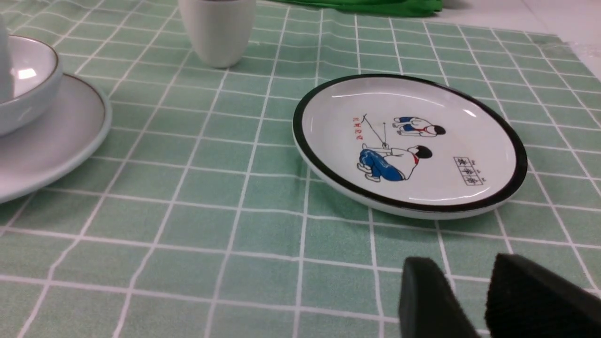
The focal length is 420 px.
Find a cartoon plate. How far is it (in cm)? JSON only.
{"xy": [408, 141], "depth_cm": 37.6}
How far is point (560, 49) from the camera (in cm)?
57.1
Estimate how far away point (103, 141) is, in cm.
34.8
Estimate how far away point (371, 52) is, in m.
0.52
